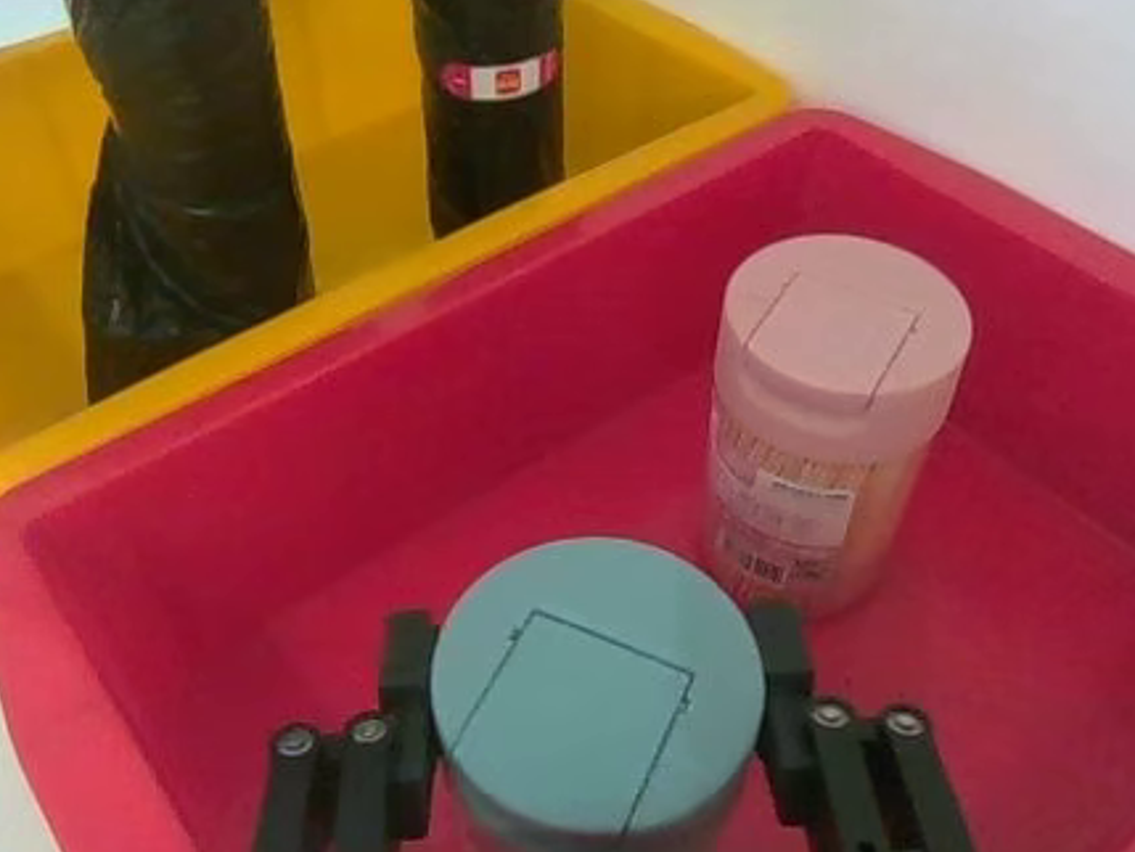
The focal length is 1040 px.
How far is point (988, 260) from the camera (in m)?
0.256
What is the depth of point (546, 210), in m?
0.254
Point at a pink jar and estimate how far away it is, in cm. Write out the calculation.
Position in the image: (845, 340)
Edges: (714, 402), (927, 446)
Size in the image = √((927 - 714)² + (446 - 402)²) = 217 px
Actual size ≈ 4.2 cm
Depth = focal length × actual size / size in the image = 1040 × 4.2 / 217 = 20.1 cm
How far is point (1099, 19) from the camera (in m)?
0.226
